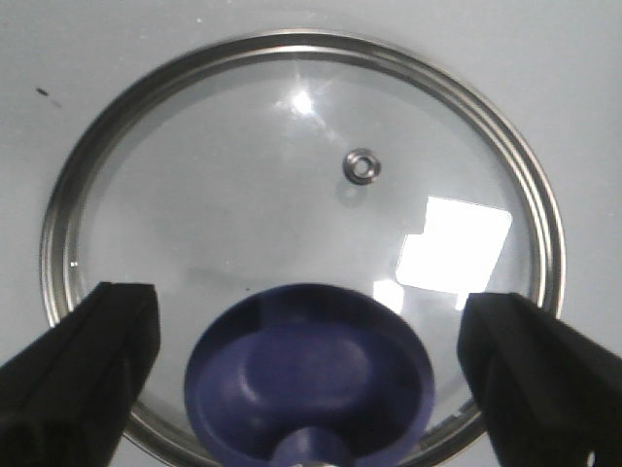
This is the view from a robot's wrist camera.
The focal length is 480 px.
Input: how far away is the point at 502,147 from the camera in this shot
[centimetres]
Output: Depth: 15.8 centimetres.
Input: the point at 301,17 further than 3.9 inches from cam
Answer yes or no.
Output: yes
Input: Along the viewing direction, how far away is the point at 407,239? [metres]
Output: I'd say 0.169 metres.
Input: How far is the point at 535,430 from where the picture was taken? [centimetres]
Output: Approximately 6.9 centimetres.
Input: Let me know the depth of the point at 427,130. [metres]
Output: 0.157 metres.
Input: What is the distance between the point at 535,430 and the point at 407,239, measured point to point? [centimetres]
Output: I get 10.3 centimetres.
